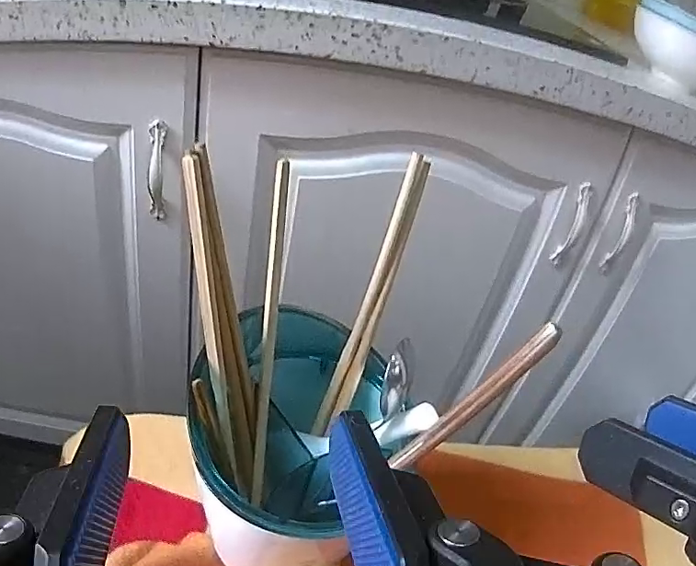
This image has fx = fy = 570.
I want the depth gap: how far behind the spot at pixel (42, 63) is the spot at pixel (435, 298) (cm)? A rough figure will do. 22
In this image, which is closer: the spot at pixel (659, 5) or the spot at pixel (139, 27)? spot at pixel (139, 27)
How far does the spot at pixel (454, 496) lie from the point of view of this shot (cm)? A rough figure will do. 40
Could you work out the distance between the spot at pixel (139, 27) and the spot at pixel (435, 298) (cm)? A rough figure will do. 43
